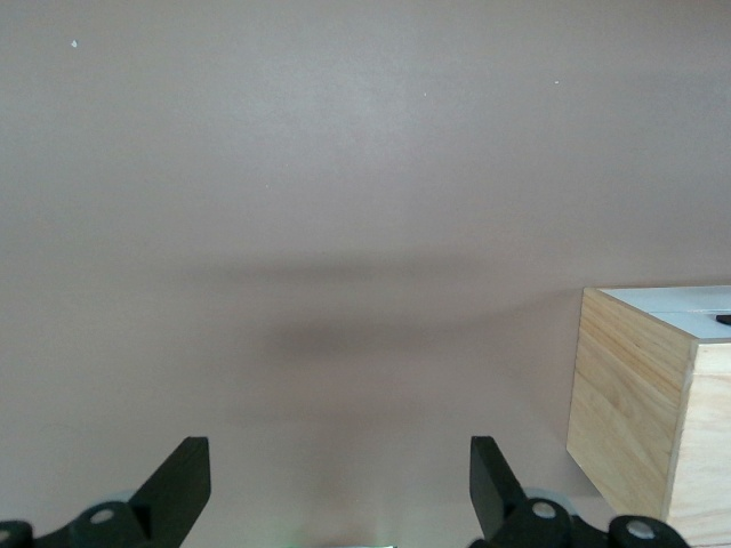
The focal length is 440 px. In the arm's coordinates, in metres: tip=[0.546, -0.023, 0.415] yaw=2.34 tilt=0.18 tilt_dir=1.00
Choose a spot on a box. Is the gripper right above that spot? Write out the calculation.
Box: pixel (651, 400)
Spot straight below the gripper: (346, 241)
Gap right in the image ≈ 0.324 m
Gap up in the image ≈ -0.153 m
Image right, in the arm's axes = (cos(yaw), sin(yaw)) = (cos(2.34), sin(2.34)) = (-0.696, 0.718)
Image up, in the arm's axes = (-sin(yaw), cos(yaw)) = (-0.718, -0.696)
Move = gap right * image right + gap up * image up = 0.324 * (-0.696, 0.718) + (-0.153) * (-0.718, -0.696) = (-0.116, 0.339) m
Goal = tip + move = (0.546, -0.023) + (-0.116, 0.339) = (0.430, 0.316) m
Length of the move = sqrt((-0.116)^2 + 0.339^2) = 0.358 m
Lined up (within 0.02 m)? 0.358 >= 0.02, so no
